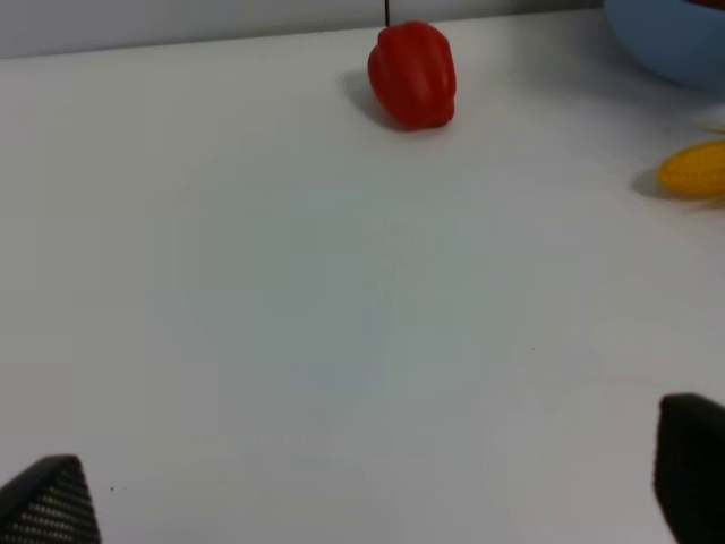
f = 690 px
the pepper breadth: 7 cm
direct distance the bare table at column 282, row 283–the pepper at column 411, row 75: 20 cm
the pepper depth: 53 cm
